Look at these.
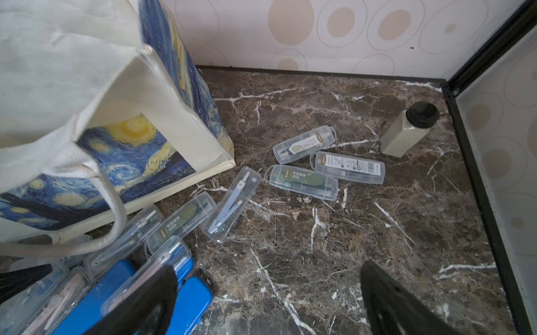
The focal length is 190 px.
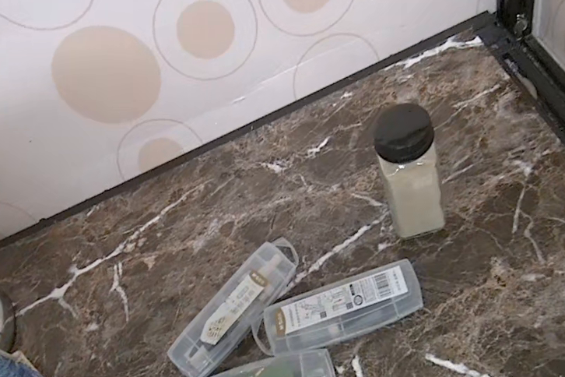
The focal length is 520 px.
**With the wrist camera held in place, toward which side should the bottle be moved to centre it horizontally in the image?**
left

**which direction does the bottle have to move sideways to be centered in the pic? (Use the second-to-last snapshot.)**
left

